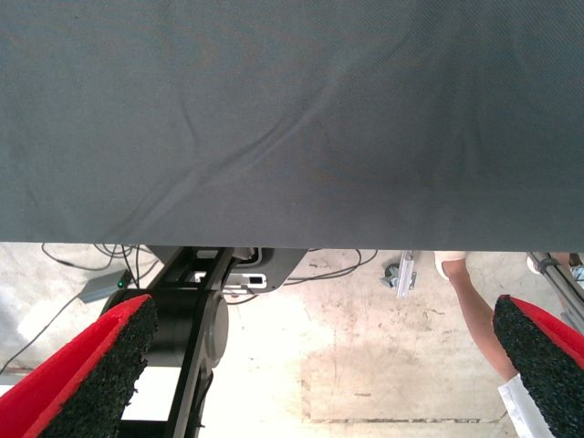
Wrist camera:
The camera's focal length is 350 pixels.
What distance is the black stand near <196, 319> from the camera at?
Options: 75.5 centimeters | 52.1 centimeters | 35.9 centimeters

52.1 centimeters

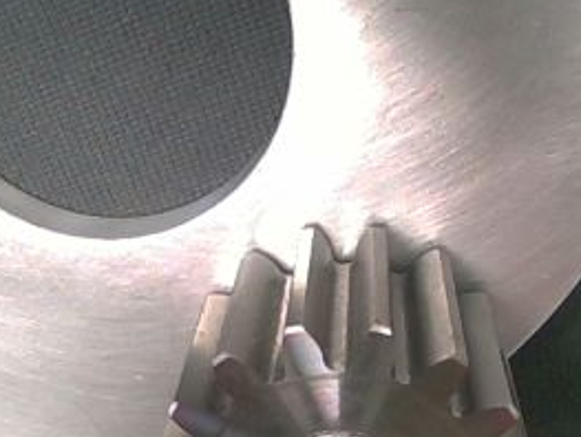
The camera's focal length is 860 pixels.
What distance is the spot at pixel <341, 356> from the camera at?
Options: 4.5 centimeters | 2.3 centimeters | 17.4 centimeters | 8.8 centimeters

8.8 centimeters

